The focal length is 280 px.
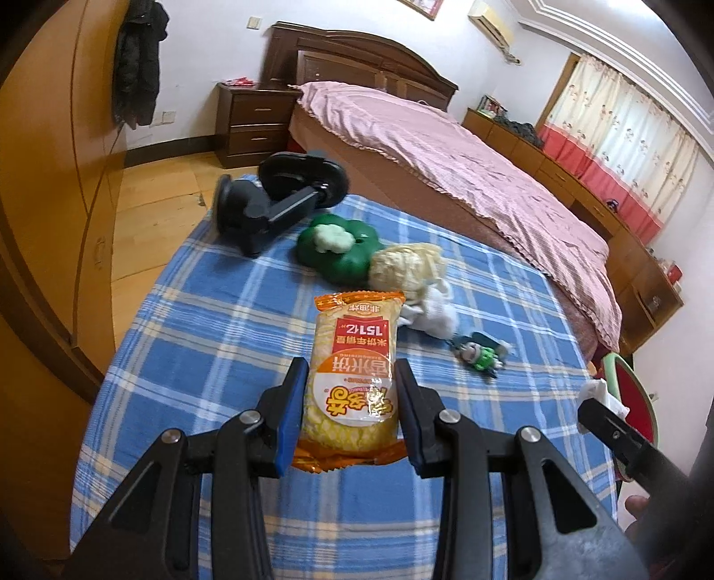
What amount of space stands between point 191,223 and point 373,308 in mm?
1202

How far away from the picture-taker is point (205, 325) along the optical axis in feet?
0.625

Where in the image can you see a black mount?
(277, 196)

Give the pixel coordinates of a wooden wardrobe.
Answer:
[54, 223]

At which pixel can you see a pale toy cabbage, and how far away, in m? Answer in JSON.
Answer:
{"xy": [402, 263], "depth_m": 0.224}

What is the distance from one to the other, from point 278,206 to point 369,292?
15.7 cm

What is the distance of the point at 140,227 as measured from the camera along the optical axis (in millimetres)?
925

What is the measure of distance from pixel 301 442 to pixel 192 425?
3.98 inches

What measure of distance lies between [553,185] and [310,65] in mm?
2638

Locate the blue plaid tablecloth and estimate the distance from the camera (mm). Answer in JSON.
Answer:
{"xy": [201, 312], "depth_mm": 196}

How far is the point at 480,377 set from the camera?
0.237 metres

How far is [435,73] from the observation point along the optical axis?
6.366 ft

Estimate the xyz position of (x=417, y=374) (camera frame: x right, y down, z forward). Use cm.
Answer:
(5.3, 6.7, 22.0)

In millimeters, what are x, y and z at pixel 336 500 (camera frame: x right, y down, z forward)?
(-11, 129, 137)

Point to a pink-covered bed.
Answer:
(469, 170)

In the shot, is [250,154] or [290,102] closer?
[290,102]

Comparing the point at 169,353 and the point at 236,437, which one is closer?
the point at 236,437

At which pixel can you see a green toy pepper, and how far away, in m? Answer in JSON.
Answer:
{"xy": [339, 250], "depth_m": 0.242}

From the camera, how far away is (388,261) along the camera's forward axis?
22.7 cm

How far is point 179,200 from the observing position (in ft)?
3.633

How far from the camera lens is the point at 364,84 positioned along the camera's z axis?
5.438ft

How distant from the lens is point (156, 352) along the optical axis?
0.530 ft

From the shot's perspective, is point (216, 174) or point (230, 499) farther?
point (216, 174)
